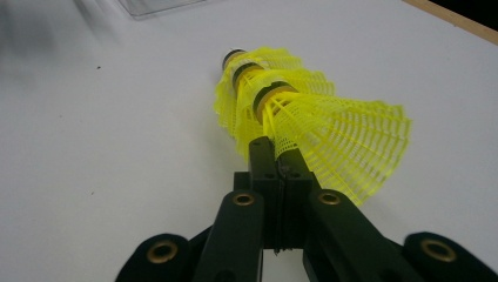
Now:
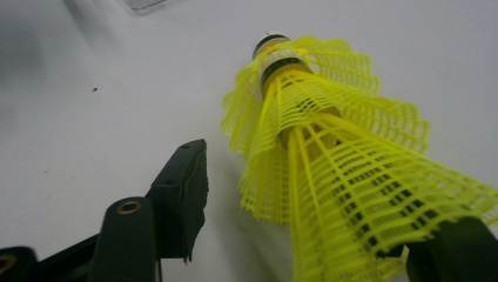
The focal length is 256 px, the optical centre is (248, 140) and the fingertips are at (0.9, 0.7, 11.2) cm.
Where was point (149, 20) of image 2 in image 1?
[144, 25]
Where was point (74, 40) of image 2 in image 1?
[81, 33]
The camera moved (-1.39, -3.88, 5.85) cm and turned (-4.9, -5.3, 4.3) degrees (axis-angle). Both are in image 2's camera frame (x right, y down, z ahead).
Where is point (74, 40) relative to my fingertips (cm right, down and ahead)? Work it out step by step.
In image 1: (81, 33)
Lens distortion: small
Corrected for the turn = (81, 33) rotated by (4.9, 5.3, -4.3) degrees = (100, 25)
Shift in x = 100 - 74 = 26 px
Pixels from centre = 100 - 248 = -148 px
Depth = (focal length × move right - pixels from centre × move ahead) / shift = (256 × (-1.39) - (-148) × 5.85) / 26 = (-355.84 - (-865.8)) / 26 = 509.96 / 26 = 19.6 cm
Right of the camera ≈ -13.5 cm
Down from the camera ≈ -7.8 cm
From the fingertips = (right, down, depth) - fingertips = (-13.5, -7.8, 19.6) - (0.9, 0.7, 11.2) = (-14.4, -8.5, 8.4) cm
Is that point where the fingertips would close? no
